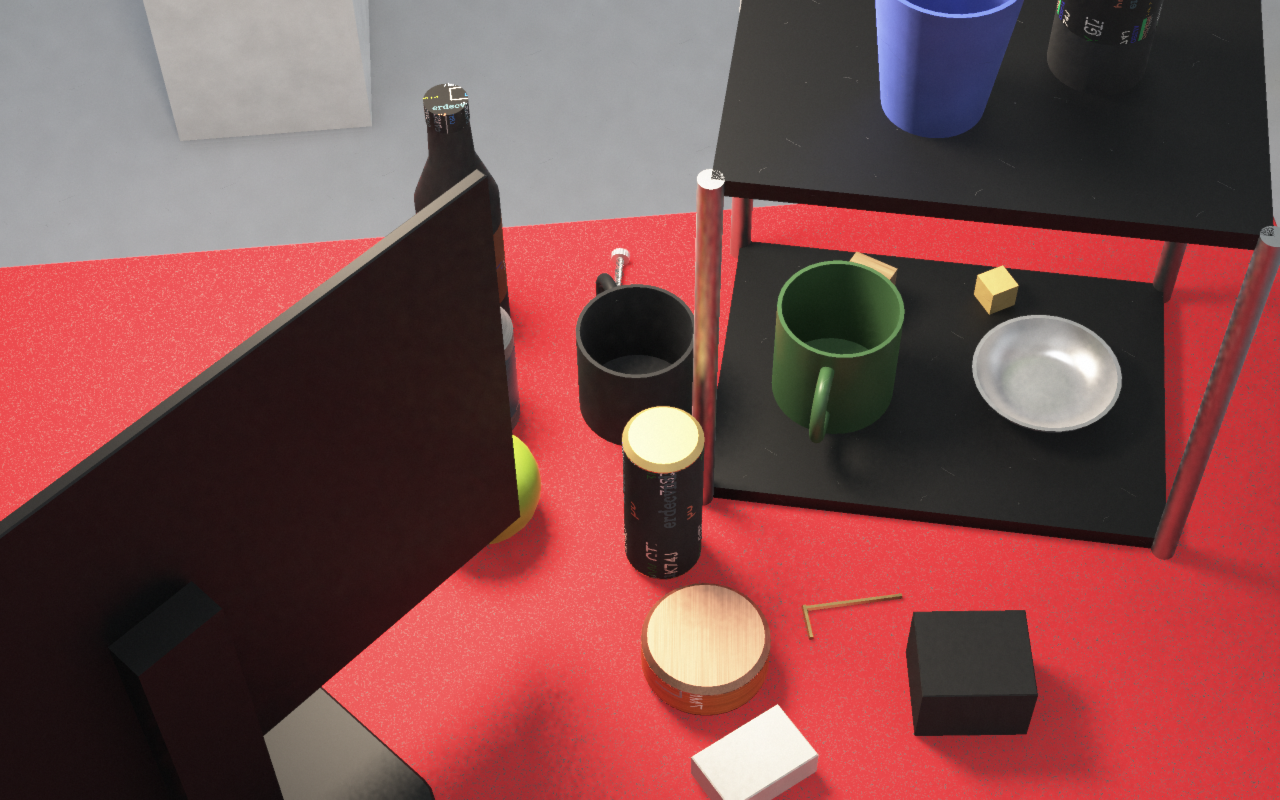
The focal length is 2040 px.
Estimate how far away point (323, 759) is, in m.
1.304
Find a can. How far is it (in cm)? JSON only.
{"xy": [705, 649], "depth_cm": 132.3}
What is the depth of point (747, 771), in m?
1.282
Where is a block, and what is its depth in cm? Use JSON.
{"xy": [996, 289], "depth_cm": 150.7}
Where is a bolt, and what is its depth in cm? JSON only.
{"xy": [619, 261], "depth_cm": 156.1}
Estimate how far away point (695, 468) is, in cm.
130.5
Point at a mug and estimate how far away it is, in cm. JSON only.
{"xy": [632, 346], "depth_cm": 150.4}
